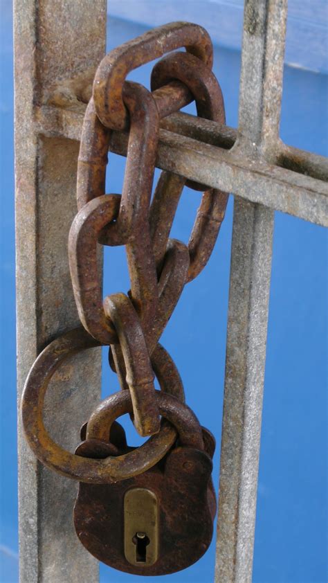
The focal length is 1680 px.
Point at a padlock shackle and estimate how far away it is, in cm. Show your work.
Pixel: (165, 410)
Edges: (92, 413), (198, 422)
Span in pixels = √((198 - 92)² + (422 - 413)²) = 106 px
Actual span ≈ 5.4 cm
Distance from the camera = focal length × actual span / span in pixels = 1680 × 5.4 / 106 = 85.6 cm
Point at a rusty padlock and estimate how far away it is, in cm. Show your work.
Pixel: (149, 498)
Edges: (140, 574), (158, 391)
Span in pixels = √((158 - 140)² + (574 - 391)²) = 184 px
Actual span ≈ 9.5 cm
Distance from the camera = focal length × actual span / span in pixels = 1680 × 9.5 / 184 = 86.7 cm
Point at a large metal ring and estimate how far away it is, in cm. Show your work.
Pixel: (112, 405)
Edges: (23, 390), (195, 445)
Span in pixels = √((195 - 23)² + (445 - 390)²) = 181 px
Actual span ≈ 9.1 cm
Distance from the camera = focal length × actual span / span in pixels = 1680 × 9.1 / 181 = 84.5 cm
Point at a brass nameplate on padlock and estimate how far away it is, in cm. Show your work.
Pixel: (140, 527)
Edges: (140, 488), (142, 566)
Span in pixels = √((142 - 140)² + (566 - 488)²) = 78 px
Actual span ≈ 4.1 cm
Distance from the camera = focal length × actual span / span in pixels = 1680 × 4.1 / 78 = 88.3 cm
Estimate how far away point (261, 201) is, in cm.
75.0
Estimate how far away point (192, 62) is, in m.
0.802
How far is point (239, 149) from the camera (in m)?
0.766
